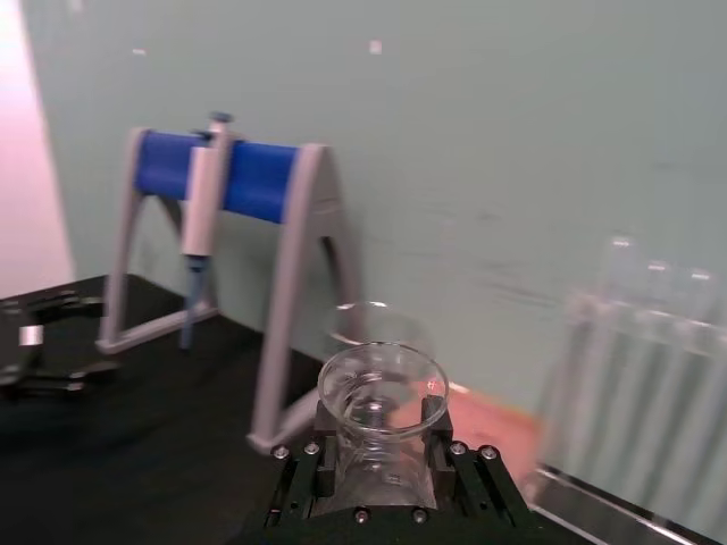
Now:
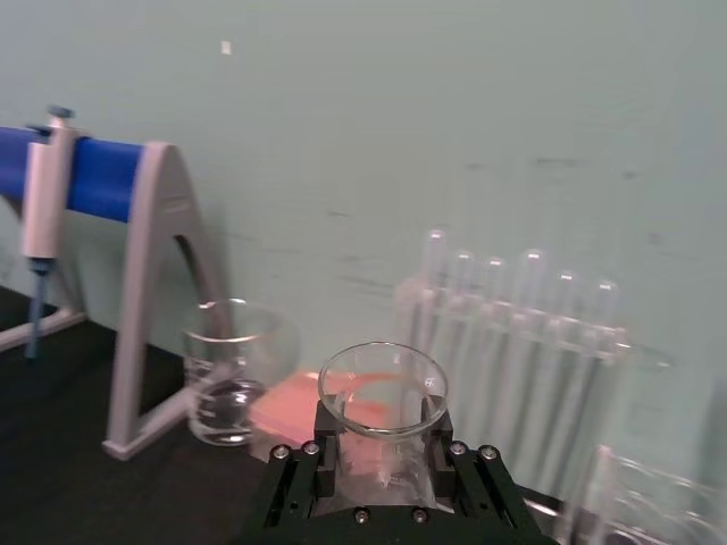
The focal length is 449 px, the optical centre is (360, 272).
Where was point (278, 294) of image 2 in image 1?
[417, 300]
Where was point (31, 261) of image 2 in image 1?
[187, 259]
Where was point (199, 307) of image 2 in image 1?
[337, 308]
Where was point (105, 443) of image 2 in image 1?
[249, 436]
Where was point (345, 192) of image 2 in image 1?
[502, 193]
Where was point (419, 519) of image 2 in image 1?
on the gripper
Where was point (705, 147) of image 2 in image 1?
out of view
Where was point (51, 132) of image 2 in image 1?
[212, 136]
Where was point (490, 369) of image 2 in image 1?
[674, 398]
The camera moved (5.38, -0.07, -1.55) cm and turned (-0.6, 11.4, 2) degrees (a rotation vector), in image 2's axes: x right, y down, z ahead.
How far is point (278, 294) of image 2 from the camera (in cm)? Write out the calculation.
In image 1: (417, 300)
Lens distortion: small
Without the rotation = (417, 300) rotated by (0.6, -11.4, -2) degrees = (328, 295)
Disparity in x = 328 − 278 = 50 px
Pixels from centre = 328 − 360 = -32 px
Depth = (focal length × move right − pixels from centre × move ahead) / disparity = (449 × 5.38 − (-32) × (-1.55)) / 50 = (2415.62 − 49.6) / 50 = 2366.02 / 50 = 47.3 cm
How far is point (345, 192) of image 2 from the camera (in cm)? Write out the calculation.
In image 1: (502, 193)
Lens distortion: small
Without the rotation = (502, 193) rotated by (0.6, -11.4, -2) degrees = (406, 188)
Disparity in x = 406 − 345 = 61 px
Pixels from centre = 406 − 360 = 46 px
Depth = (focal length × move right − pixels from centre × move ahead) / disparity = (449 × 5.38 − 46 × (-1.55)) / 61 = (2415.62 − (-71.3)) / 61 = 2486.92 / 61 = 40.8 cm
